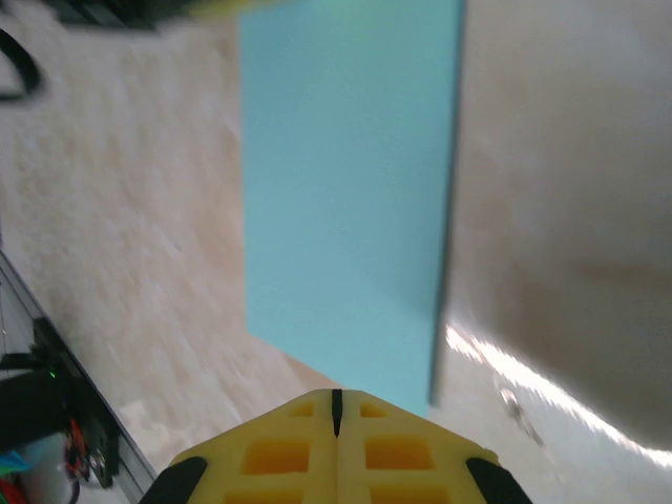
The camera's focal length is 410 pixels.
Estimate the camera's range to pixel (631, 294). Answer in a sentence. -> The depth of pixel (631, 294) is 88 millimeters.
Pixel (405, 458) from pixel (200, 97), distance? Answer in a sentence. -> Pixel (405, 458) and pixel (200, 97) are 173 millimeters apart.
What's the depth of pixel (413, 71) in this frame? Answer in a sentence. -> Pixel (413, 71) has a depth from the camera of 115 millimeters.
